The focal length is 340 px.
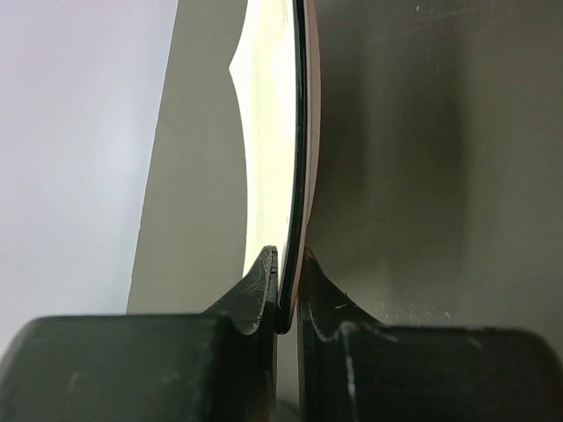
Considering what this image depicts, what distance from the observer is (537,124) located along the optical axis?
6.54 inches

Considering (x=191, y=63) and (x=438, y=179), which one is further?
(x=191, y=63)

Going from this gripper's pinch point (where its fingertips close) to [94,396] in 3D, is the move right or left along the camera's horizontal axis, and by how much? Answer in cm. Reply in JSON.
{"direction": "left", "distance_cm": 1.8}

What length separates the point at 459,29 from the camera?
19.8 cm

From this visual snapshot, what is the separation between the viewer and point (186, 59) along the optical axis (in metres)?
0.42

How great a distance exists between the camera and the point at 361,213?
22.6 centimetres

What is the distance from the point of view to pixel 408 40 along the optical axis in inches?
8.65

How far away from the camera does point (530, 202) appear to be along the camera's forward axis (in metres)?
0.16

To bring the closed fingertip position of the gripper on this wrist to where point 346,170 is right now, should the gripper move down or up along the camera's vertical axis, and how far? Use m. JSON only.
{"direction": "up", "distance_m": 0.047}

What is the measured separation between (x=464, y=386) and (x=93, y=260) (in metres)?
0.54

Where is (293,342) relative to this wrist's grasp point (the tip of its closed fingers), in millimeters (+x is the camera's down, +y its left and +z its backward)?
(77, -4, -102)

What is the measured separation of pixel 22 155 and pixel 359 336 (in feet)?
1.67

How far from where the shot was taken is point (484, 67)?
0.19m

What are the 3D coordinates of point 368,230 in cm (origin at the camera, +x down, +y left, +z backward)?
(1.2, -5.3, -22.1)

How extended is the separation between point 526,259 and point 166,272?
338mm

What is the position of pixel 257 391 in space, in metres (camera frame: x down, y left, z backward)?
(0.037, 0.006, -0.071)

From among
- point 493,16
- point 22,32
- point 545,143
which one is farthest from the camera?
point 22,32

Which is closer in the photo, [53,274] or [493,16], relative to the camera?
[493,16]

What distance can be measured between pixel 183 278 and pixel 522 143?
1.030ft

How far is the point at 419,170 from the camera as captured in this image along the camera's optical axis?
0.668 ft

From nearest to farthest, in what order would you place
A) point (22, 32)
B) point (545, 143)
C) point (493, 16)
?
point (545, 143), point (493, 16), point (22, 32)

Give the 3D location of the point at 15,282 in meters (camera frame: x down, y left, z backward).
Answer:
(0.088, 0.336, -0.422)

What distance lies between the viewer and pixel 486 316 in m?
0.17

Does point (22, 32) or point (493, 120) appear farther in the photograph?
point (22, 32)

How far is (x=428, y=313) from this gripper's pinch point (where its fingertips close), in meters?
0.10

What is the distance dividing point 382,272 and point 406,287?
18mm

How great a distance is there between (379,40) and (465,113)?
0.279ft
